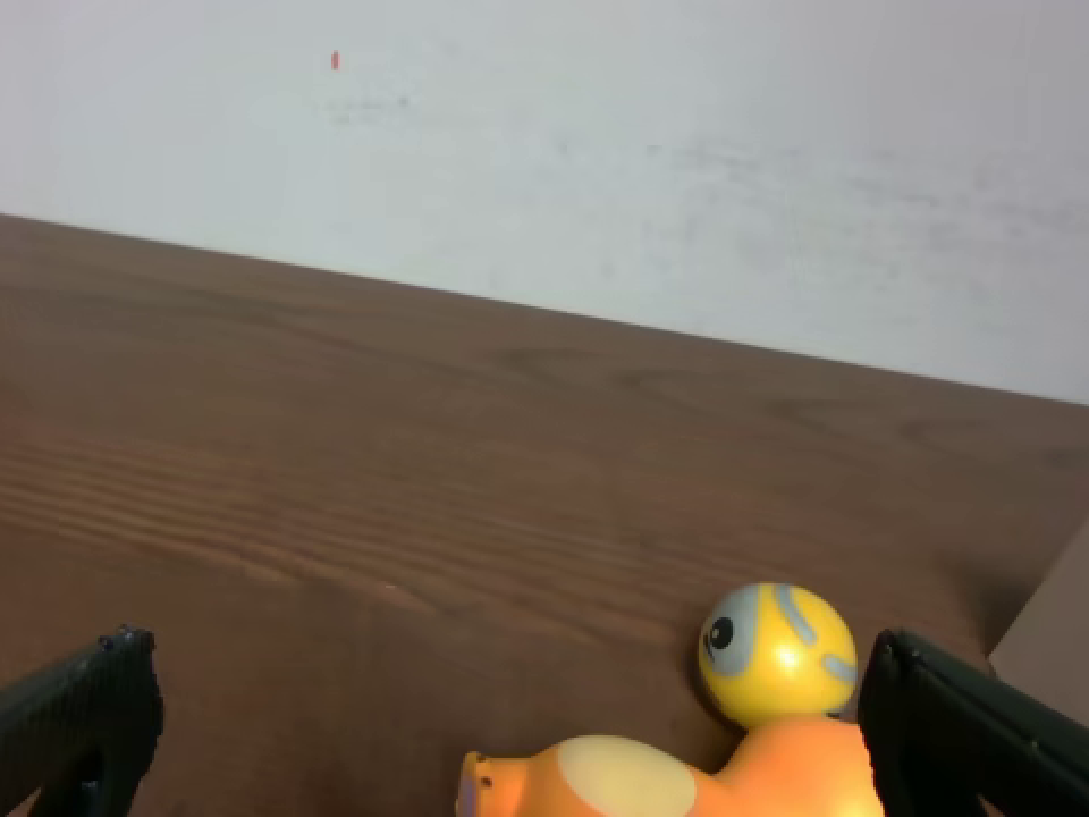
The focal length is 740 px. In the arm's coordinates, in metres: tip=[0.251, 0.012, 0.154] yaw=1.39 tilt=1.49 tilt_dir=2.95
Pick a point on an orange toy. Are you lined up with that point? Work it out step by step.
Orange toy: at (799, 772)
Spot straight below the gripper: below the image
Offset right in the image: about 0.105 m
Offset up in the image: about 0.065 m
Image right, in the arm's axes = (cos(yaw), sin(yaw)) = (cos(1.39), sin(1.39)) = (0.180, 0.984)
Image up, in the arm's axes = (-sin(yaw), cos(yaw)) = (-0.984, 0.180)
Move = offset right * image right + offset up * image up = 0.105 * (0.180, 0.984) + 0.065 * (-0.984, 0.180) = (-0.045, 0.115) m
Target = tip + move = (0.251, 0.012) + (-0.045, 0.115) = (0.206, 0.127) m
Length of the move = sqrt((-0.045)^2 + 0.115^2) = 0.123 m
Lined up (within 0.02 m)? 0.123 >= 0.02, so no
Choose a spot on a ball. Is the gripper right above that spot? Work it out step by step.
Ball: at (774, 645)
Spot straight below the gripper: below the image
Offset right in the image: about 0.116 m
Offset up in the image: about 0.120 m
Image right, in the arm's axes = (cos(yaw), sin(yaw)) = (cos(1.39), sin(1.39)) = (0.180, 0.984)
Image up, in the arm's axes = (-sin(yaw), cos(yaw)) = (-0.984, 0.180)
Move = offset right * image right + offset up * image up = 0.116 * (0.180, 0.984) + 0.120 * (-0.984, 0.180) = (-0.097, 0.136) m
Target = tip + move = (0.251, 0.012) + (-0.097, 0.136) = (0.154, 0.148) m
Length of the move = sqrt((-0.097)^2 + 0.136^2) = 0.167 m
Lined up (within 0.02 m)? 0.167 >= 0.02, so no
